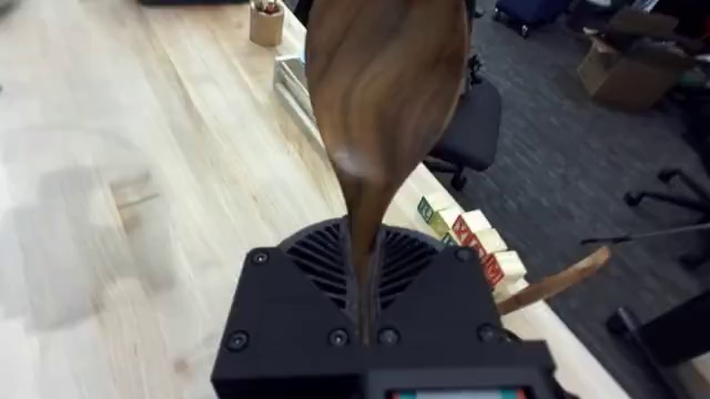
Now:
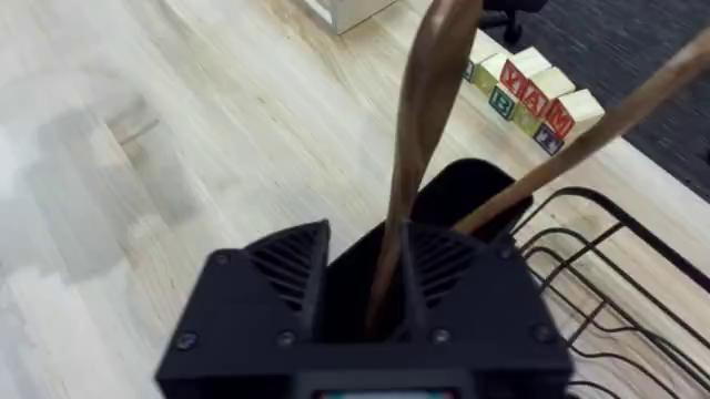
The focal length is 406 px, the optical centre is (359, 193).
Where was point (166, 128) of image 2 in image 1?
[165, 202]
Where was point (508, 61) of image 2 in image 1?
[460, 216]
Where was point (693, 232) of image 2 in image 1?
[584, 383]
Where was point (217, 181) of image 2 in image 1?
[201, 260]
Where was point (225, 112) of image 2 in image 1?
[221, 201]
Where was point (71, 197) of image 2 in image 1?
[56, 246]
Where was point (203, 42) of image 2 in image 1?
[214, 138]
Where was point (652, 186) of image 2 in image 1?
[556, 339]
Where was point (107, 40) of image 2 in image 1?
[129, 115]
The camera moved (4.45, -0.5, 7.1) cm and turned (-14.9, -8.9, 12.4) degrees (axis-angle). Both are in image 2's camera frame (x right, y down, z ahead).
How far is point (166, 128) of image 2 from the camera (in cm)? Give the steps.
In image 1: (165, 202)
Lens distortion: small
Without the rotation = (165, 202) rotated by (14.9, 8.9, -12.4) degrees = (230, 132)
Disparity in x = 230 - 166 = 64 px
Pixels from centre = 230 - 359 = -129 px
Depth = (focal length * move right - pixels from centre * move ahead) / disparity = (406 * 4.45 - (-129) * 7.1) / 64 = (1806.7 - (-915.9)) / 64 = 2722.6 / 64 = 42.5 cm
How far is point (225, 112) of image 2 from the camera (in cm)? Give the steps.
In image 1: (221, 201)
Lens distortion: small
Without the rotation = (221, 201) rotated by (14.9, 8.9, -12.4) degrees = (280, 119)
Disparity in x = 280 - 225 = 55 px
Pixels from centre = 280 - 359 = -79 px
Depth = (focal length * move right - pixels from centre * move ahead) / disparity = (406 * 4.45 - (-79) * 7.1) / 55 = (1806.7 - (-560.9)) / 55 = 2367.6 / 55 = 43.0 cm
